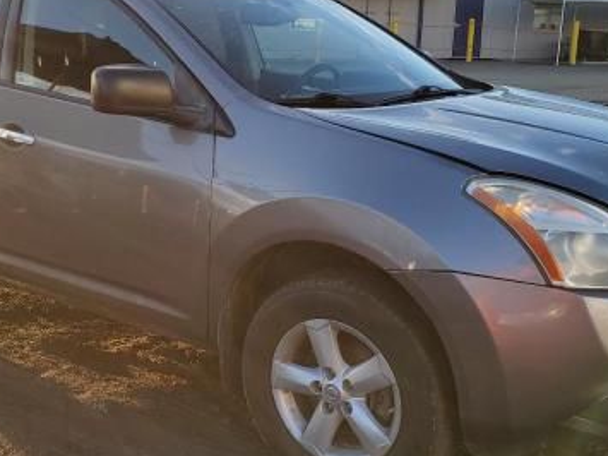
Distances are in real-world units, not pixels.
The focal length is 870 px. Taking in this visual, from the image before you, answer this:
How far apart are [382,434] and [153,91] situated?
1402mm

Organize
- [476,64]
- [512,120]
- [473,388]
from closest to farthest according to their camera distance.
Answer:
1. [473,388]
2. [512,120]
3. [476,64]

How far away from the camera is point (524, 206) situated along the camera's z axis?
258cm

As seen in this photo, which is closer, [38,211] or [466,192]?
[466,192]

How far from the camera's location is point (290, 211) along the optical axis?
2.84 meters

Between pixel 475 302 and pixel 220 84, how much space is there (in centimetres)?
124

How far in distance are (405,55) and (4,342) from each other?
2.45 metres

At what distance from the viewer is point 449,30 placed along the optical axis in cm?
3477

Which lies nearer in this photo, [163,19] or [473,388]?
[473,388]

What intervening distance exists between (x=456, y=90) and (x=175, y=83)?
137 cm

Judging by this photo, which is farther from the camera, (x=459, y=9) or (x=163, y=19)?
(x=459, y=9)

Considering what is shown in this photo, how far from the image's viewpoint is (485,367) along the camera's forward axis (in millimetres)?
2550

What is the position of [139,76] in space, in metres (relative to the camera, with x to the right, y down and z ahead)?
(-0.58, -0.53, 3.01)

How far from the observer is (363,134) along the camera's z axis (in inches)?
111

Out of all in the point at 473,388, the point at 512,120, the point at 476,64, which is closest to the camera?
the point at 473,388

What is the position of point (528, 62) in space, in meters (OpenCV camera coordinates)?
(8.62, -6.36, 33.62)

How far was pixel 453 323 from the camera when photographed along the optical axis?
8.44 ft

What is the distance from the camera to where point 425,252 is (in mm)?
2587

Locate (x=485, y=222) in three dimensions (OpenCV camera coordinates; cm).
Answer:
(53, -2, 256)

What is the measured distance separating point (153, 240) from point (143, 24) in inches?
33.9

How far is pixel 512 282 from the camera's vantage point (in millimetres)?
2509

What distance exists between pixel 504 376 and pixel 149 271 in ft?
4.60

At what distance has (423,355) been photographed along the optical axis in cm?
267
